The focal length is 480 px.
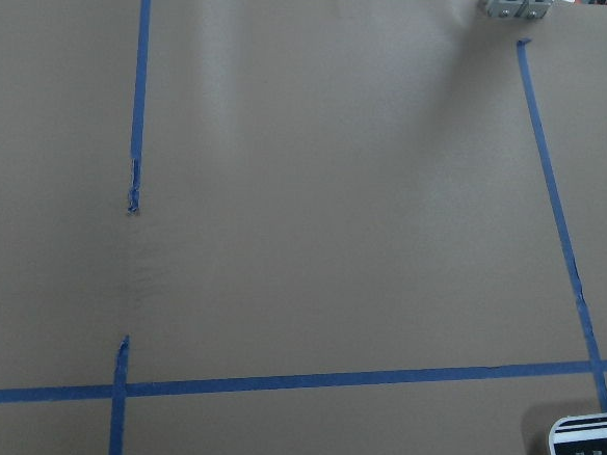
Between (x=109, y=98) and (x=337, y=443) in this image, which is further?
(x=109, y=98)

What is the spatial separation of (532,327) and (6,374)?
432mm

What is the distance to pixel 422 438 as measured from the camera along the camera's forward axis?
0.39 meters

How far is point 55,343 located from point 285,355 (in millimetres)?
181

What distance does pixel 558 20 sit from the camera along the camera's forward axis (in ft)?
1.78

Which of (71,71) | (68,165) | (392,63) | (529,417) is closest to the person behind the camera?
(529,417)

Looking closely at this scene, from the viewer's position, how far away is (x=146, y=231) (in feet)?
1.36

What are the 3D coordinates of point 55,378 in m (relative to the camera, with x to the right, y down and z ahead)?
(-0.190, 0.116, 0.370)

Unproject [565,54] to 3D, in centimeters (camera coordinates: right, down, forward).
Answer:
(28.8, -19.0, 52.9)

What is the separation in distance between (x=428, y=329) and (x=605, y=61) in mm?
372

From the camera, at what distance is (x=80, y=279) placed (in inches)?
15.60

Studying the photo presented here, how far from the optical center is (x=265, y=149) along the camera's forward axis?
0.45 m

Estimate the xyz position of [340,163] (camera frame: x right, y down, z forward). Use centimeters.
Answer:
(3.5, -6.0, 45.7)

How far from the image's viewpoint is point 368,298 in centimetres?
41.7

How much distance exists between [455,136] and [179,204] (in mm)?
275

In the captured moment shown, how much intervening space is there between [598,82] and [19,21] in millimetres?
600

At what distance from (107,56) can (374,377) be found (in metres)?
0.39

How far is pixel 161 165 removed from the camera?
43.6 centimetres

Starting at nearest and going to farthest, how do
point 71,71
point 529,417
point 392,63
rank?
point 529,417
point 71,71
point 392,63

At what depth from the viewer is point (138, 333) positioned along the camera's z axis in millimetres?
388

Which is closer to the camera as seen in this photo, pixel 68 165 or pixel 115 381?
pixel 115 381

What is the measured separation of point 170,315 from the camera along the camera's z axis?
39.5 centimetres
